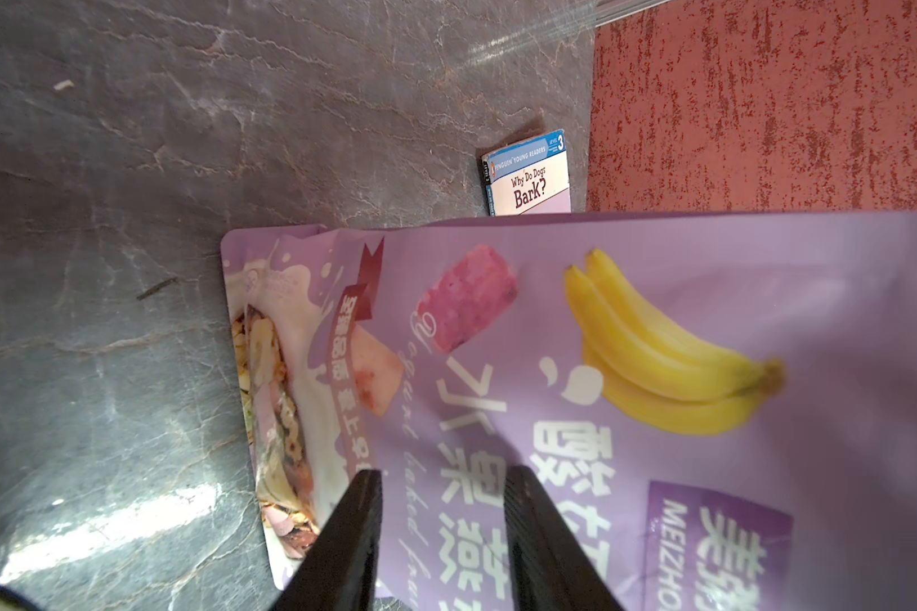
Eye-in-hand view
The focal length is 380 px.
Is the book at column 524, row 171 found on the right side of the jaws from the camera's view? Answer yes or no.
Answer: yes
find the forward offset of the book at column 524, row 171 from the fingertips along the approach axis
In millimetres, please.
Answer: 323 mm
